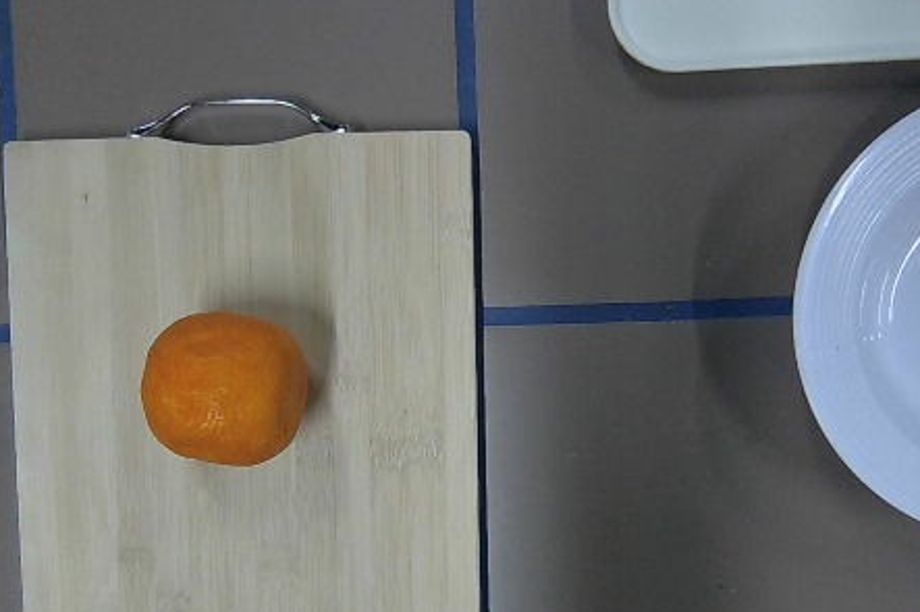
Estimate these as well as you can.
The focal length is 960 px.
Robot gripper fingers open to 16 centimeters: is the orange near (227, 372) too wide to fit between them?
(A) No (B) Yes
A

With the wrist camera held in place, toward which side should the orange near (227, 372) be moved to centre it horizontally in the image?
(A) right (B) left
A

